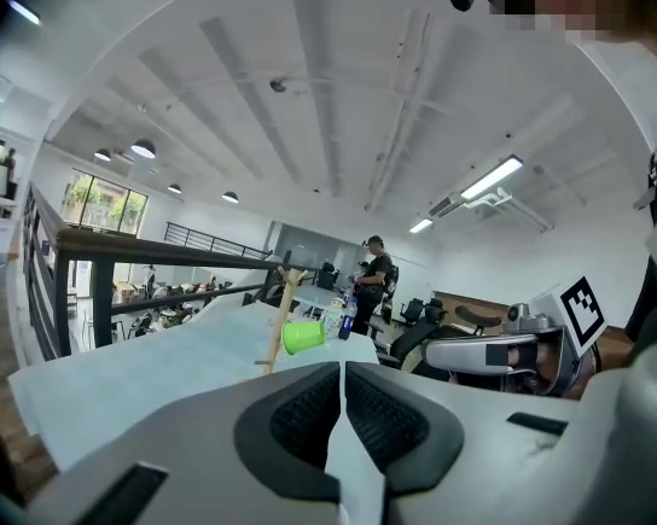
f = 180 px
Find a green cup. Give the pixel, then the depth in meters.
=> <304, 336>, 0.35 m
Is the spot at pixel <302, 210> farther from the camera than the spot at pixel <429, 146>?
=> yep
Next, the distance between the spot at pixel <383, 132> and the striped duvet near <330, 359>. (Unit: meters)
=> striped duvet not found
I need to know which is nearer the camera, the spot at pixel <225, 320> or the spot at pixel <376, 326>.
=> the spot at pixel <225, 320>
